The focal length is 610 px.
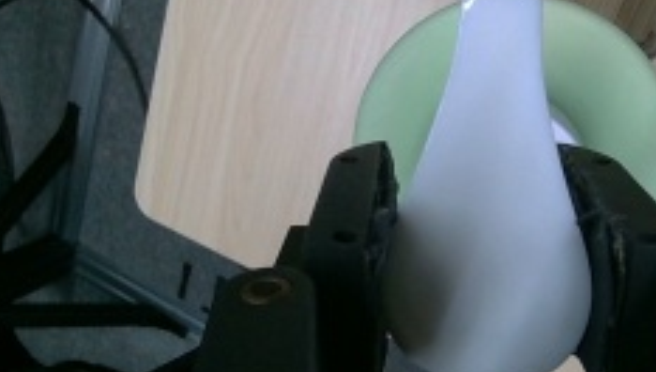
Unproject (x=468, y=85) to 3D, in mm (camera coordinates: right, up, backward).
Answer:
(25, 18, -104)

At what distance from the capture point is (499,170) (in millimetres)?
91

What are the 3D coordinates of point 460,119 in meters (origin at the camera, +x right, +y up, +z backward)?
(0.022, 0.011, -0.099)

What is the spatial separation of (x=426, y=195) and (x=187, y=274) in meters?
1.463

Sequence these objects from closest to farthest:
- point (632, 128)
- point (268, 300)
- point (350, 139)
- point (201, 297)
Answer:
point (268, 300) → point (632, 128) → point (350, 139) → point (201, 297)

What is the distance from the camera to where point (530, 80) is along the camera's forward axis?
0.102 m

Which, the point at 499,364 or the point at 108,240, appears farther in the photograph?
the point at 108,240

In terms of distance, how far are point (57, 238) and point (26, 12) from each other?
0.553m

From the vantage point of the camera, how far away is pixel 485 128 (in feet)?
0.315

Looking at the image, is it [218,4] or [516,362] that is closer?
[516,362]

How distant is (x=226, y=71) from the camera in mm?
540

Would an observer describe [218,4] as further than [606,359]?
Yes

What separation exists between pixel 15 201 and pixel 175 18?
3.652 ft

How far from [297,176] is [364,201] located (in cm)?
45.1

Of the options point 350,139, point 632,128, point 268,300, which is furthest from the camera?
point 350,139

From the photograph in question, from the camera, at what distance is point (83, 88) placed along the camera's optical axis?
58.08 inches

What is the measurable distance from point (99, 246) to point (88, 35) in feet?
1.701

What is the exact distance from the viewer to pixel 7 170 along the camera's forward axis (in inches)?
64.54

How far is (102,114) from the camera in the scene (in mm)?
1482

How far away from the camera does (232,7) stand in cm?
52.0

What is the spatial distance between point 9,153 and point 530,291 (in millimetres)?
1750

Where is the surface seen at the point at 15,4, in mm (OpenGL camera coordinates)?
(-712, 421, -1495)

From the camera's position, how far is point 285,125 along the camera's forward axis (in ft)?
1.734
